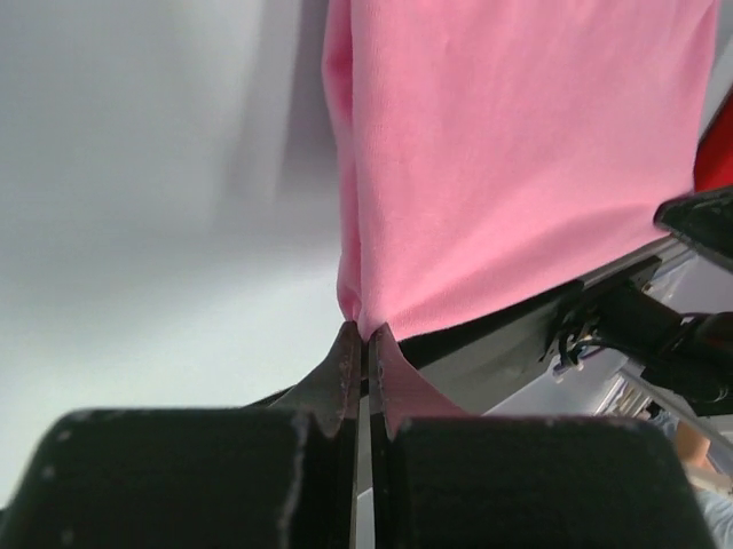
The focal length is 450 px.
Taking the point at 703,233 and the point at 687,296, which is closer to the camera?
the point at 703,233

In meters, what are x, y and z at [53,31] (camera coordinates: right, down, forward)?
(-0.067, -0.052, 0.094)

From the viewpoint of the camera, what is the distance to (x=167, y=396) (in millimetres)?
173

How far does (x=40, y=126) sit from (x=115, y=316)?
60 mm

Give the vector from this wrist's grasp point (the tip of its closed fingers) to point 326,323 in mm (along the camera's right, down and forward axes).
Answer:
(-18, 3, 59)

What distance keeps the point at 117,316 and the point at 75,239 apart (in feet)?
0.10

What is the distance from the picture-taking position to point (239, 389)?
0.20m

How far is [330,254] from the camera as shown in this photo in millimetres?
185

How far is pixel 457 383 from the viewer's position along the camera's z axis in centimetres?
34.2

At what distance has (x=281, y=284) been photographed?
0.18 meters

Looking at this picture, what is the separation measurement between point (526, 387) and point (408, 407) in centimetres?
42.9

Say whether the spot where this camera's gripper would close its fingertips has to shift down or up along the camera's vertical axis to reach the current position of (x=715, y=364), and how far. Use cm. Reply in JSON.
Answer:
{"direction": "down", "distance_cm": 5.5}

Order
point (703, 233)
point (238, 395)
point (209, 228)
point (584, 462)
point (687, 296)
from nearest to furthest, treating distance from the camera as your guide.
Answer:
point (584, 462) < point (209, 228) < point (238, 395) < point (703, 233) < point (687, 296)

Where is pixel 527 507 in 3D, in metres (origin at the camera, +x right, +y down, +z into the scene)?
(0.011, 0.016, 0.030)

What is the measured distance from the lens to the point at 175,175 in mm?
127

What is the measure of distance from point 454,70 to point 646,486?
14.1 cm

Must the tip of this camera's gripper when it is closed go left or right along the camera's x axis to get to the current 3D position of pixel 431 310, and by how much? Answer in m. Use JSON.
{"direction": "right", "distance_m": 0.024}

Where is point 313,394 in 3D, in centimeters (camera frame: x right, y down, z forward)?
(-1.1, 2.2, 8.7)

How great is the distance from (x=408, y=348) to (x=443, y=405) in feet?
0.67

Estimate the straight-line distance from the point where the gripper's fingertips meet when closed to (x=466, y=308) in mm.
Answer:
50

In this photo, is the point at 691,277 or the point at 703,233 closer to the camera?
the point at 703,233

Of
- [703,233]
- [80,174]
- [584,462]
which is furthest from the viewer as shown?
[703,233]

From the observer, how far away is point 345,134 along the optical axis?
5.21 inches

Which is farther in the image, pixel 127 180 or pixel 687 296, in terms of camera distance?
pixel 687 296

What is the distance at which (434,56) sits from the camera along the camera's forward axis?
0.14m

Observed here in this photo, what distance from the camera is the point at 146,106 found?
112 mm

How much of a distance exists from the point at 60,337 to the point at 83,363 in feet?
0.04
